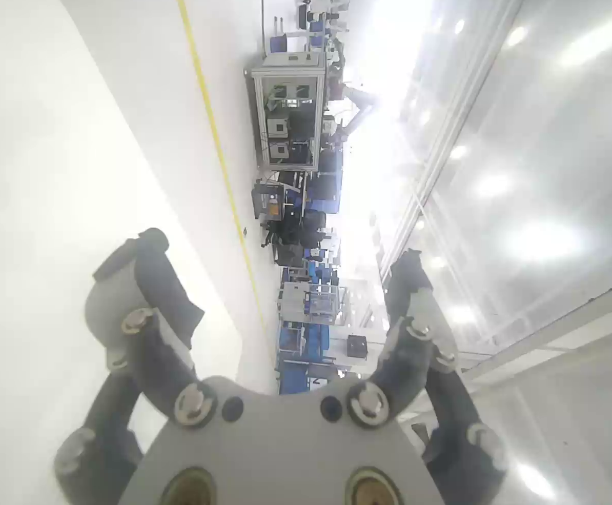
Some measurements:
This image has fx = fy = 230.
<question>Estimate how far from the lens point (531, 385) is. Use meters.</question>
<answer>4.711 m.</answer>
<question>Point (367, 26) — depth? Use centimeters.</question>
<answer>534.4 cm.</answer>
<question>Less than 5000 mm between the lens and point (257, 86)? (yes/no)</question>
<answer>Yes.</answer>
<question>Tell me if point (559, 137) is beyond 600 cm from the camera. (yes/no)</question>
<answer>No.</answer>
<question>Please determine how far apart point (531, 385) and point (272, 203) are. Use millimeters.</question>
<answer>5833 mm.</answer>
